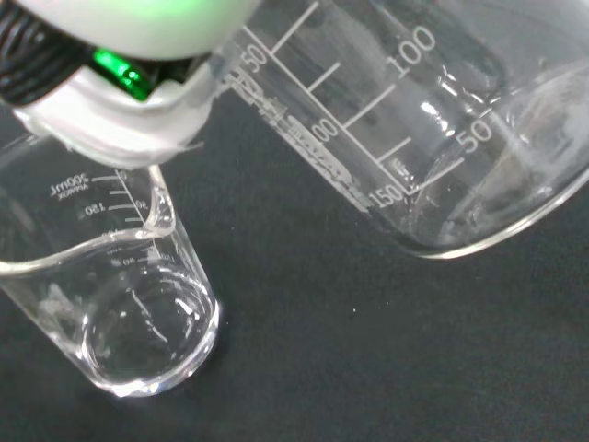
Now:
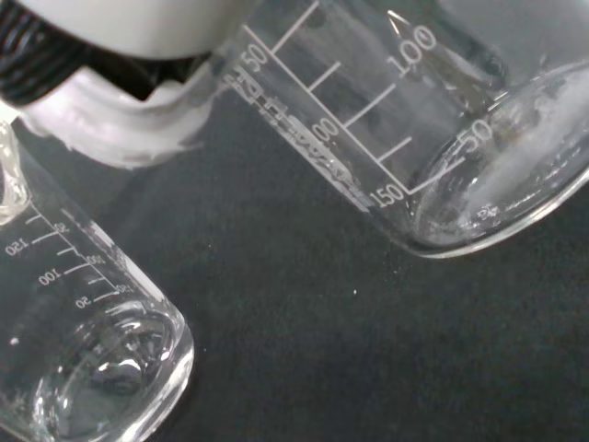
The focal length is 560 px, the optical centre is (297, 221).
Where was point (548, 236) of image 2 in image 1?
[501, 308]
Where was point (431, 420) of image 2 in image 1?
[400, 424]
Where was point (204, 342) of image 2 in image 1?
[226, 316]
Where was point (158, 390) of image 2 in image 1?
[192, 351]
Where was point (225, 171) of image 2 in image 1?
[246, 156]
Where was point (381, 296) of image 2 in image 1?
[374, 319]
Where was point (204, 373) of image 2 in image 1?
[227, 343]
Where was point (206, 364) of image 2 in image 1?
[229, 336]
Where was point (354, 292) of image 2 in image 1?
[354, 309]
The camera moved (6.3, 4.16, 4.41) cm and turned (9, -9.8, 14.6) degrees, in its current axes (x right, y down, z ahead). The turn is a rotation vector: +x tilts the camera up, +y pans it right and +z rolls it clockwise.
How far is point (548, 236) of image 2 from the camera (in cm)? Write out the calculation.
Same point in image 1: (501, 308)
Lens distortion: small
Corrected for the turn = (501, 308) rotated by (-9, 9.8, -14.6) degrees = (656, 337)
Parallax in x = 656 - 548 = 108 px
Pixels from centre = 656 - 297 = 359 px
Depth = (focal length × move right - pixels from centre × move ahead) / parallax = (560 × 6.3 - 359 × 4.41) / 108 = (3528 - 1583.19) / 108 = 1944.81 / 108 = 18.0 cm
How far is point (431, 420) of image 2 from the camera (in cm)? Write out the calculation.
Same point in image 1: (400, 424)
Lens distortion: small
Corrected for the turn = (400, 424) rotated by (-9, 9.8, -14.6) degrees = (582, 494)
Parallax in x = 582 - 431 = 151 px
Pixels from centre = 582 - 297 = 285 px
Depth = (focal length × move right - pixels from centre × move ahead) / parallax = (560 × 6.3 - 285 × 4.41) / 151 = (3528 - 1256.85) / 151 = 2271.15 / 151 = 15.0 cm
